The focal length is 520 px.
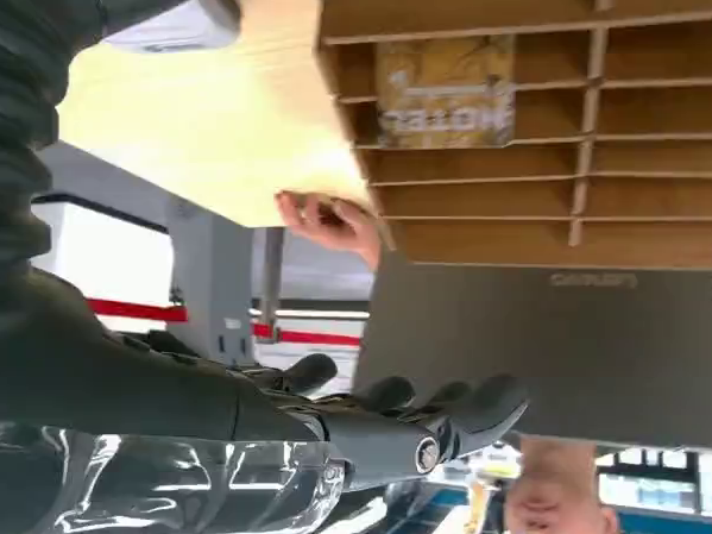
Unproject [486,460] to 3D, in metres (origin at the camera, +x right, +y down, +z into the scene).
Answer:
(0.526, 0.775, 2.015)

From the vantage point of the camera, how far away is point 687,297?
0.331m

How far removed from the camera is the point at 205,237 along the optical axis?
1557 mm

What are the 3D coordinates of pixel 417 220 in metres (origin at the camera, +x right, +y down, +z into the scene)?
(0.037, -0.027, 0.302)

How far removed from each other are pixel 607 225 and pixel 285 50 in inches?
9.21

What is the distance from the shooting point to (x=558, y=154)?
0.239 meters

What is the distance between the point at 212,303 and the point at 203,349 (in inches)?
5.07

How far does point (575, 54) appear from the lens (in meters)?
0.196

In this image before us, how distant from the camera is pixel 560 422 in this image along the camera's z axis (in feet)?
1.066

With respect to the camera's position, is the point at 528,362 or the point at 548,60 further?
the point at 528,362

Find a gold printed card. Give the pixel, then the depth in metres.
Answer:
[443, 90], 0.212 metres

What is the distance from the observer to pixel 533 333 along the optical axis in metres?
0.363

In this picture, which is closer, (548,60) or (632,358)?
(548,60)

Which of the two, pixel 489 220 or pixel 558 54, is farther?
pixel 489 220

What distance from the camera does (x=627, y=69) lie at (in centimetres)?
19.1

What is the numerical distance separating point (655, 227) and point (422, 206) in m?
0.129

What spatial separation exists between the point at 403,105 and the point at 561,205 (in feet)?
0.329

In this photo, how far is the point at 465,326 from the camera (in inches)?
15.30
